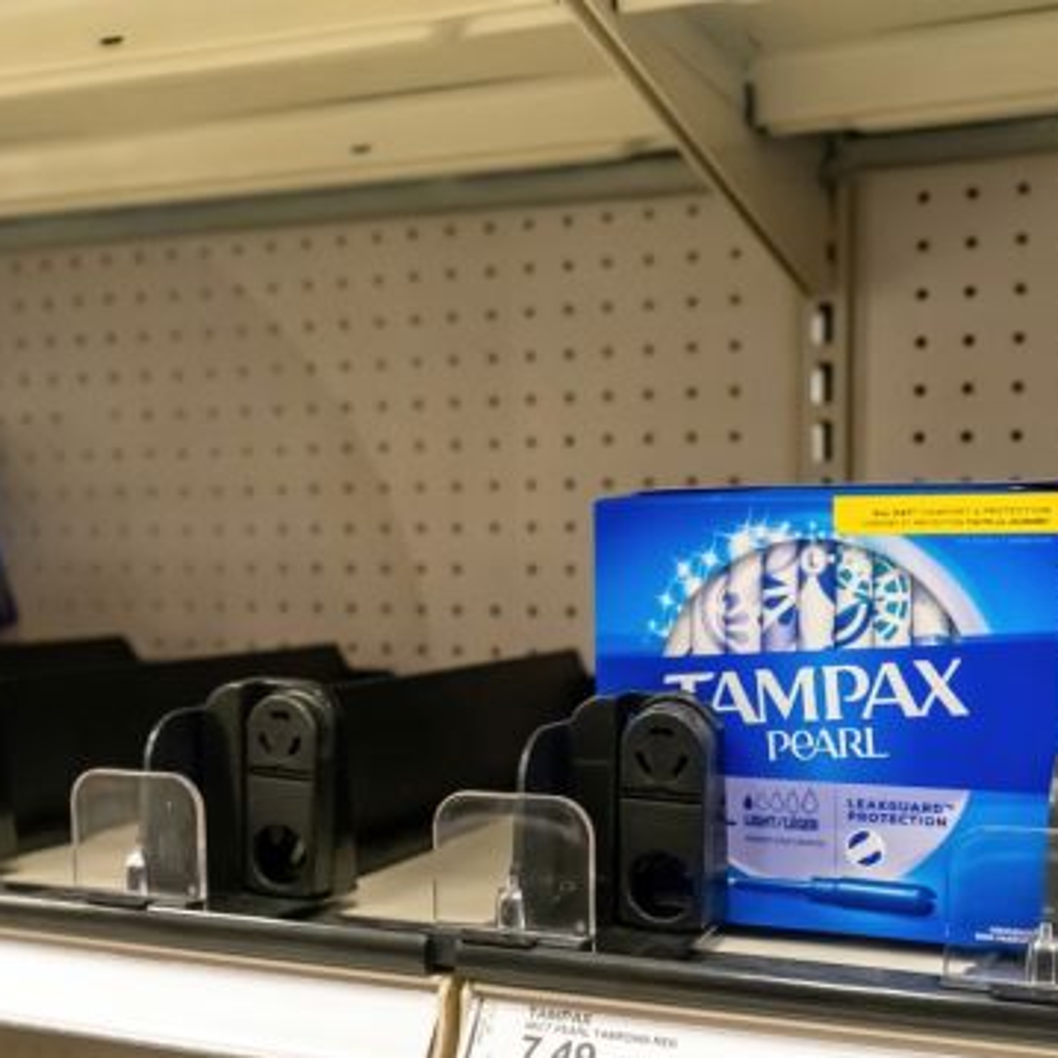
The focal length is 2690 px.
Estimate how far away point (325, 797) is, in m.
0.820
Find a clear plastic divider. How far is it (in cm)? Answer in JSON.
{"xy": [1050, 918], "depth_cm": 71.1}
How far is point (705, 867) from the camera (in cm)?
76.5
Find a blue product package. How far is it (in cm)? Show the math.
Pixel: (862, 679)
Edge pixels: (632, 496), (1038, 873)
Apparent size = sqrt((1038 - 632)^2 + (873 - 496)^2) = 554 px
Real size ≈ 15.6 cm
Distance = focal length * real size / apparent size = 2690 * 15.6 / 554 = 75.7 cm
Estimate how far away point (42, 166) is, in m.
1.124
